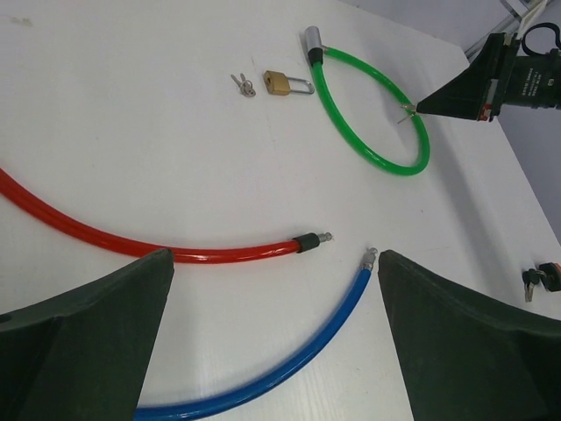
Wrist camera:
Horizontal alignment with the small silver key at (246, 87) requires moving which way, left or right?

Left.

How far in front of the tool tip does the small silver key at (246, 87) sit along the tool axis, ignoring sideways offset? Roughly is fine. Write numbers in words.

Two hundred ninety-three millimetres.

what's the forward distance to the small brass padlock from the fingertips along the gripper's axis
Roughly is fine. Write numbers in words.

Three hundred nine millimetres.

